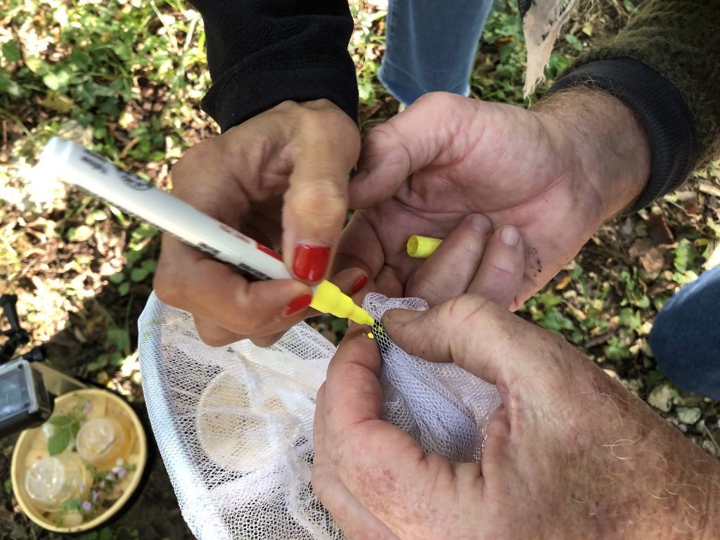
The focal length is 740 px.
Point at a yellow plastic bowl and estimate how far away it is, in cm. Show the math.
Position in the image: (39, 450)
Opposite edges: (20, 506), (133, 411)
Size in the image = sqrt((133 - 20)**2 + (506 - 411)**2) = 148 px
Physical size ~ 25.0 cm
Distance = focal length * physical size / size in the image = 740 * 25.0 / 148 = 125.0 cm
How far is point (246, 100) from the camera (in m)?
0.882
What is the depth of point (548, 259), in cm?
107.3
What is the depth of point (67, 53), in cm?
155.8
